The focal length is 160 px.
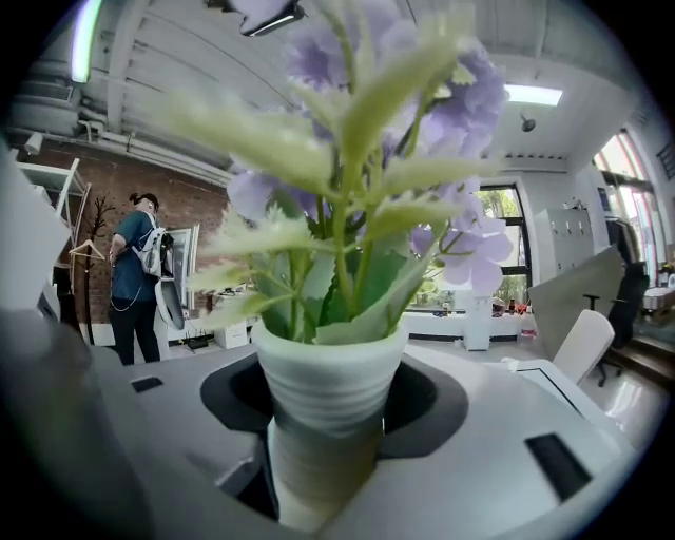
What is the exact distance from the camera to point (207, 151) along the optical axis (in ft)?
5.700

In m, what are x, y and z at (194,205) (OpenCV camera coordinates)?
(-2.164, -0.924, 1.878)

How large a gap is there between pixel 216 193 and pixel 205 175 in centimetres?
38.2

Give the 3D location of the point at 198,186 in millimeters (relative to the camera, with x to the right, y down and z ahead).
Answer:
(-2161, -1251, 1894)

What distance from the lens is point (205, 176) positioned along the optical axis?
1.840 meters

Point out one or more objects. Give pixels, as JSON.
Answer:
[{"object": "ribbed white pot", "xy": [330, 389]}]

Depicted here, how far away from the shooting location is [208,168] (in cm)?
171.8

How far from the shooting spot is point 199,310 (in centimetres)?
189.8

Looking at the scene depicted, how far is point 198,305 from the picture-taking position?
1.897 metres

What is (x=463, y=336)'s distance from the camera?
6.065 ft

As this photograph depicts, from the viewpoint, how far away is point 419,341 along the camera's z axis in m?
2.200

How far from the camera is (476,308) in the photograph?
1630mm
